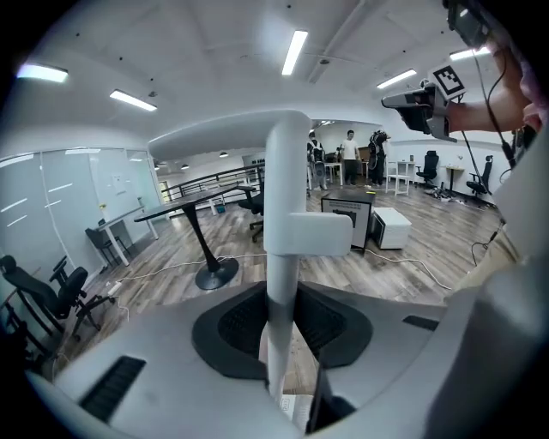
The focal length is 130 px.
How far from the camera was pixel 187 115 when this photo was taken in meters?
2.564

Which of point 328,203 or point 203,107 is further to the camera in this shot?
point 203,107

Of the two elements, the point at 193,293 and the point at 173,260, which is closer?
the point at 193,293

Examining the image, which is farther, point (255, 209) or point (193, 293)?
point (255, 209)

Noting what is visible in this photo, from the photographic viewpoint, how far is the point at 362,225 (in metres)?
0.911

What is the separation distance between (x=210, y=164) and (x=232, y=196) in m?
2.473

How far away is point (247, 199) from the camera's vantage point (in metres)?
1.305

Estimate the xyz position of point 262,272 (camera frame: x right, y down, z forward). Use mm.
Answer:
(-124, 445, 1037)

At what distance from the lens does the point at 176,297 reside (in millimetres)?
815

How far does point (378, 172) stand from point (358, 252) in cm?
347.2

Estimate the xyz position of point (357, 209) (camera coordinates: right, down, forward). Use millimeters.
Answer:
(609, -74, 901)

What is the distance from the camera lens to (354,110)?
3094mm

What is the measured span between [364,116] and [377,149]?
1583mm

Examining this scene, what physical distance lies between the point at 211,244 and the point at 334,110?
4.741m

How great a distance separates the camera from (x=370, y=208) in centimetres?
82.8

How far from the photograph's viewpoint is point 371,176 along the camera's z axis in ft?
11.184

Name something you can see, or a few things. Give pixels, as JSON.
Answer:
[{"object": "handle", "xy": [281, 197]}]

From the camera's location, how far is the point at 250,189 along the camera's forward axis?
1.244m
